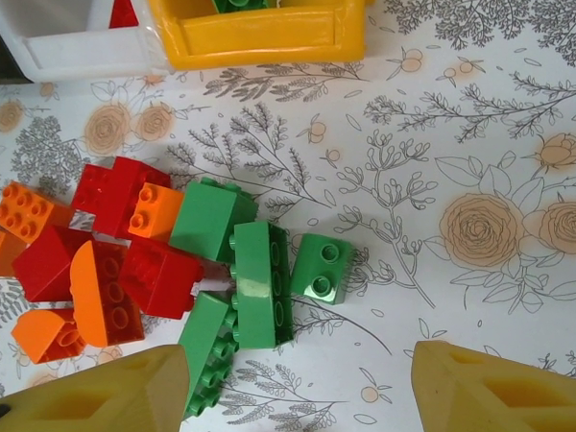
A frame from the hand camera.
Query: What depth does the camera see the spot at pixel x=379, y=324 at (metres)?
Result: It's 0.197 m away.
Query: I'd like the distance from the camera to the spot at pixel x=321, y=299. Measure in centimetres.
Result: 17.9 cm.
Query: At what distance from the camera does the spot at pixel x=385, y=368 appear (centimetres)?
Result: It's about 19.2 cm away.
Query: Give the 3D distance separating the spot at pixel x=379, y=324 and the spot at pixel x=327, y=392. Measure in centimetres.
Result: They're about 4.6 cm apart.
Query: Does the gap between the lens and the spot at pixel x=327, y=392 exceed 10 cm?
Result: yes
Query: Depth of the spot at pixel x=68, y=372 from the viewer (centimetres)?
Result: About 24.9 cm from the camera.
